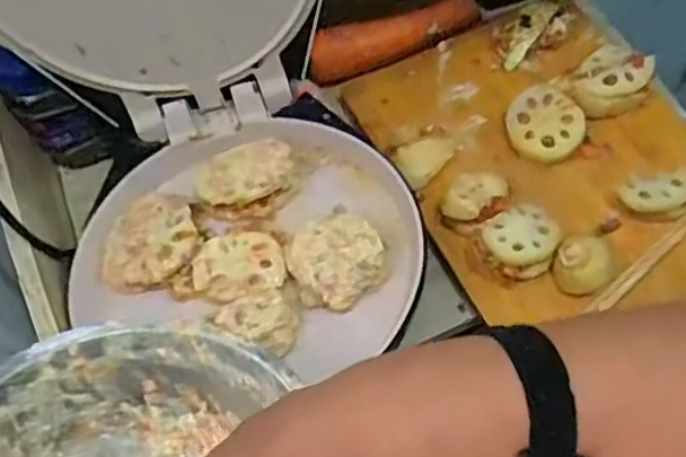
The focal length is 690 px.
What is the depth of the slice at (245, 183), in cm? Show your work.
Endpoints: (195, 178), (294, 178)
True span ≈ 8.3 cm
Span in pixels = 294 − 195 = 99 px
Distance = focal length × true span ÷ span in pixels = 690 × 8.3 ÷ 99 = 57.8 cm
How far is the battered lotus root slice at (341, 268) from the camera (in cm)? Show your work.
Endpoints: (285, 261), (385, 261)
True span ≈ 7.9 cm
Span in pixels = 385 − 285 = 100 px
Distance = focal length × true span ÷ span in pixels = 690 × 7.9 ÷ 100 = 54.5 cm
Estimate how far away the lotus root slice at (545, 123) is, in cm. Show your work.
Endpoints: (504, 123), (586, 123)
True span ≈ 7.4 cm
Span in pixels = 586 − 504 = 82 px
Distance = focal length × true span ÷ span in pixels = 690 × 7.4 ÷ 82 = 62.3 cm
